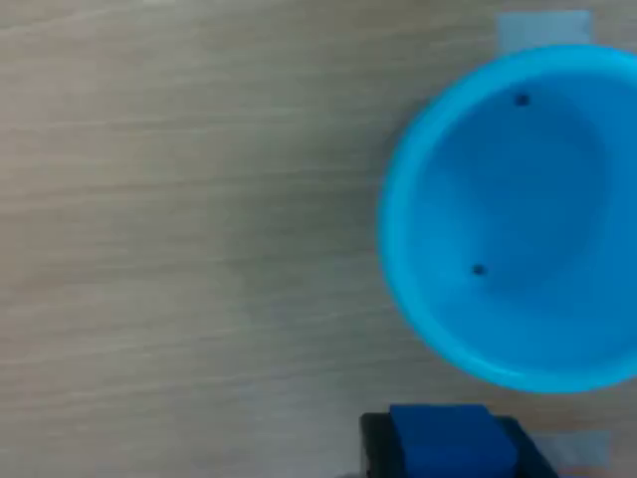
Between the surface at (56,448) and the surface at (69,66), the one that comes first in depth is the surface at (69,66).
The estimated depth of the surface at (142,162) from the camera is 10 inches.
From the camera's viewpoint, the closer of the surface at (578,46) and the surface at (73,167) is the surface at (578,46).
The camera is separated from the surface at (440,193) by 9 inches.
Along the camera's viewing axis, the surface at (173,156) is 10 inches out.
